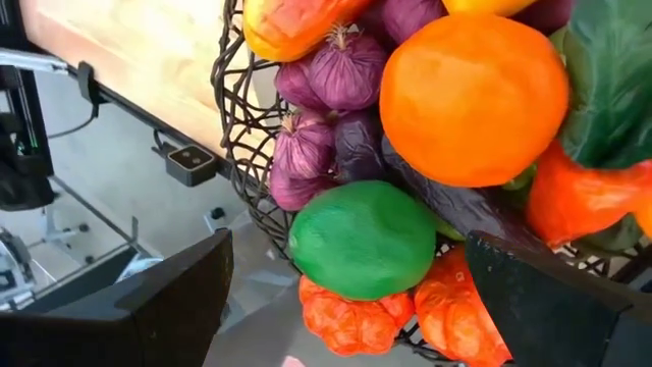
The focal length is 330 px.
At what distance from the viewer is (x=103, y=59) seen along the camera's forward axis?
476 millimetres

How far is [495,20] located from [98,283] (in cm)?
259.6

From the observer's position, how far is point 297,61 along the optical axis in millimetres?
215

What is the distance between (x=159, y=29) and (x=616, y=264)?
521 millimetres

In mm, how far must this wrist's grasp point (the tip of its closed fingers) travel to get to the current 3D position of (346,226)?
65

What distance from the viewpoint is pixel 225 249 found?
0.098 m

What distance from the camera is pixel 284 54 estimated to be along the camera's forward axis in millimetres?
201

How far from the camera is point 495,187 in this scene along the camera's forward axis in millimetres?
196

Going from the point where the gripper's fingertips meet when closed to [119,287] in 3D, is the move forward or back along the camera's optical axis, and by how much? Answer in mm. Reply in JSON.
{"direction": "back", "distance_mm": 42}

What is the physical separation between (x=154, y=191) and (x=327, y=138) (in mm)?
2083

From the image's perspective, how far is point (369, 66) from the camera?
190mm

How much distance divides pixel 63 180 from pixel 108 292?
10.637 feet

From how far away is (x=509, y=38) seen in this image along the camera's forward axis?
0.119 m

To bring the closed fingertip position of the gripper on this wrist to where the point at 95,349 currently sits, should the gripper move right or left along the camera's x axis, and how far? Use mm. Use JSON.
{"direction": "left", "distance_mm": 45}

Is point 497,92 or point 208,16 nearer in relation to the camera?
point 497,92

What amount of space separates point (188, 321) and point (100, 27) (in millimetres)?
530

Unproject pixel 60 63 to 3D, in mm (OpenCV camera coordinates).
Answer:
(-420, -197, 523)

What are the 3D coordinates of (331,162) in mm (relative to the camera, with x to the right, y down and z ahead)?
(6, -17, 231)

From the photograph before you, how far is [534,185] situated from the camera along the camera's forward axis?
0.571 ft

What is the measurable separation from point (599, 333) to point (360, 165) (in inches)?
6.37

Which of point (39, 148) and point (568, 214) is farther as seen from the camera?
point (39, 148)

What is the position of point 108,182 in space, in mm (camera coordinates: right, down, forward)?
(-1480, -25, 2261)

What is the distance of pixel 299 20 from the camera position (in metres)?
0.180

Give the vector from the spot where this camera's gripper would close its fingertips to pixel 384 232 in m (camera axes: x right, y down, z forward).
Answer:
(0.022, 0.006, 0.063)

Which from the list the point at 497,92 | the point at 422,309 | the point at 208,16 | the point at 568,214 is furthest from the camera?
the point at 208,16

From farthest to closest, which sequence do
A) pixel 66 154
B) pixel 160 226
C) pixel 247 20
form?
1. pixel 66 154
2. pixel 160 226
3. pixel 247 20

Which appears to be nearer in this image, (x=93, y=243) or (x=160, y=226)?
(x=160, y=226)
